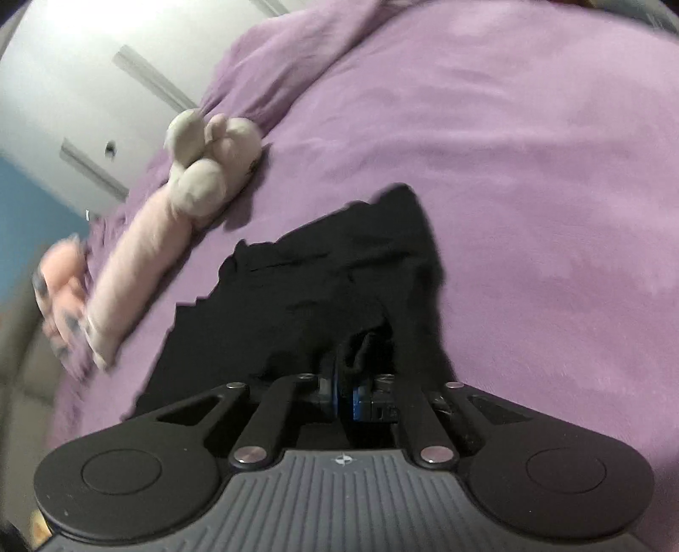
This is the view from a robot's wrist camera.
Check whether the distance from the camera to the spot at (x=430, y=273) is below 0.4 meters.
Yes
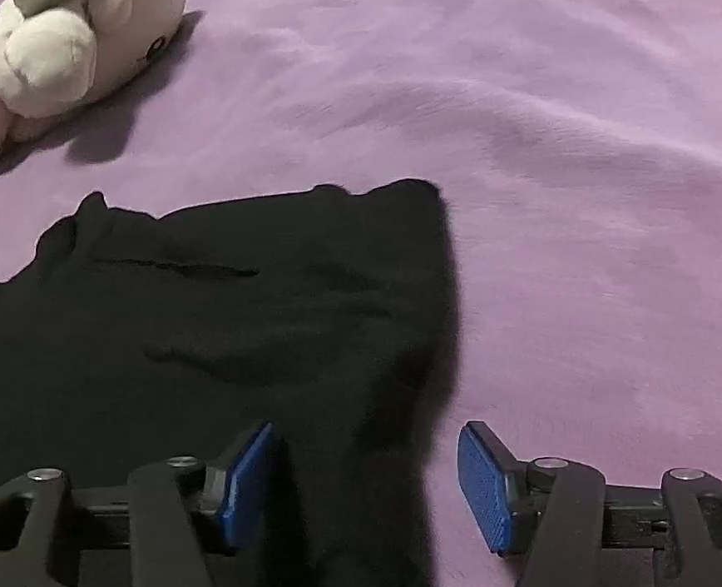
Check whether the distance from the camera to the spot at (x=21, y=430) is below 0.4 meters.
Yes
